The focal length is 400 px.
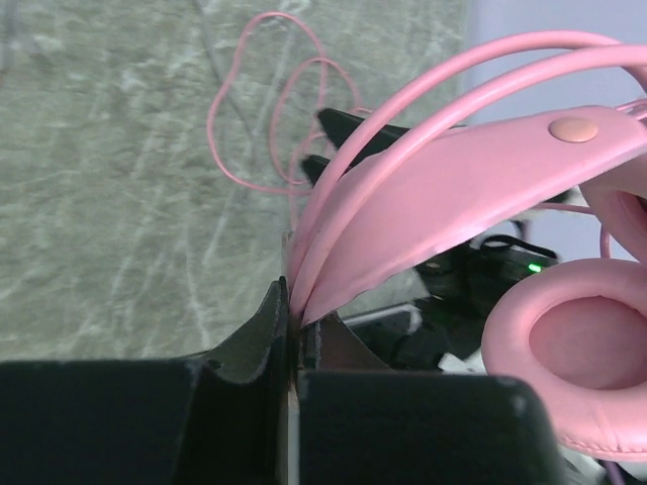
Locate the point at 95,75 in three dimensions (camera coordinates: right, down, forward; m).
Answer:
(-0.208, -0.156, 0.359)

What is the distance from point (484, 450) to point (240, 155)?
46.4 cm

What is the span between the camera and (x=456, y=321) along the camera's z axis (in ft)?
1.231

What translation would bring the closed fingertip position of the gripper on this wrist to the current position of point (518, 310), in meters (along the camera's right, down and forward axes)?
(0.109, 0.017, 0.059)

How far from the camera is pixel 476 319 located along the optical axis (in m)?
0.365

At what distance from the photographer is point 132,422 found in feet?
0.100

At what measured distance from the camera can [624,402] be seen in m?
0.172

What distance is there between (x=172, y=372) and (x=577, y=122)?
0.118 m

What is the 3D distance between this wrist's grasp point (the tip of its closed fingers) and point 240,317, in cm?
36.6

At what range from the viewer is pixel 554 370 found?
0.640 feet

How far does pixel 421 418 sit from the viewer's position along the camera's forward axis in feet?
0.102

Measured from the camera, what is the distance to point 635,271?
19.6 cm

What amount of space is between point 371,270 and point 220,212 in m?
0.379

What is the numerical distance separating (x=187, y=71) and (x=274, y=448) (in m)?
0.429

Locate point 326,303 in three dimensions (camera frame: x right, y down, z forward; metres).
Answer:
(0.001, 0.016, 0.109)

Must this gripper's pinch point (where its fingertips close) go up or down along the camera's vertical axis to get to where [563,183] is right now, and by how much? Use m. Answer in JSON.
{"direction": "up", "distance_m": 0.033}

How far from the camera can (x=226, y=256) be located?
471 millimetres

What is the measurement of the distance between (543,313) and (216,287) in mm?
355

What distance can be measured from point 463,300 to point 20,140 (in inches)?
16.20

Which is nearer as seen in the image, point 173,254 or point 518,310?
point 518,310

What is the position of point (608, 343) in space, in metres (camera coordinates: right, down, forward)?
(0.139, 0.048, 0.191)

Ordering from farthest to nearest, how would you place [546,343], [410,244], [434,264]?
[434,264], [546,343], [410,244]

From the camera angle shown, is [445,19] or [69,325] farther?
[445,19]

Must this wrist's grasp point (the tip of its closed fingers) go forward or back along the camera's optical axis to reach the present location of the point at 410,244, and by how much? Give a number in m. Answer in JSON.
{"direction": "back", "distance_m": 0.045}

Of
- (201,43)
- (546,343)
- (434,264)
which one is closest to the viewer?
(546,343)

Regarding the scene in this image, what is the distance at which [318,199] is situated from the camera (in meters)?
0.125
